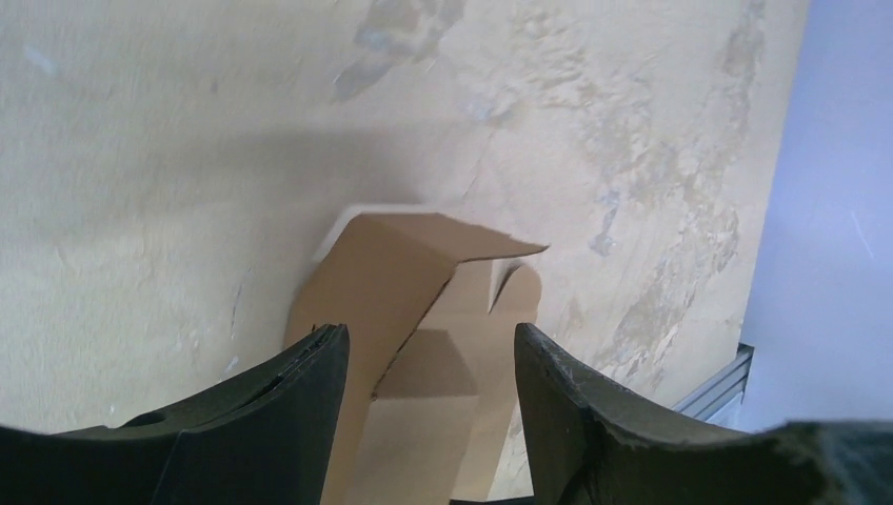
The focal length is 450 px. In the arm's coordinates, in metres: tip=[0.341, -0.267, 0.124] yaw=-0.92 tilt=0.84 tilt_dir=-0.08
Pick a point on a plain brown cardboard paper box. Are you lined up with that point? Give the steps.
Plain brown cardboard paper box: at (373, 289)
Going straight down, the gripper lands at: (388, 309)
Offset right in the picture ≈ 0.003 m
Offset up in the picture ≈ 0.003 m
Picture right, in the arm's axes = (cos(yaw), sin(yaw)) = (cos(-0.92), sin(-0.92)) = (0.606, -0.796)
Picture up, in the arm's axes = (-sin(yaw), cos(yaw)) = (0.796, 0.606)
Move = offset right × picture right + offset up × picture up = 0.003 × (0.606, -0.796) + 0.003 × (0.796, 0.606) = (0.004, -0.001) m
New position = tip + move = (0.341, -0.267) + (0.004, -0.001) = (0.345, -0.268) m
Length of the move = √(0.004² + (-0.001)²) = 0.004 m
Lined up (within 0.02 m)? 0.004 < 0.02, so yes
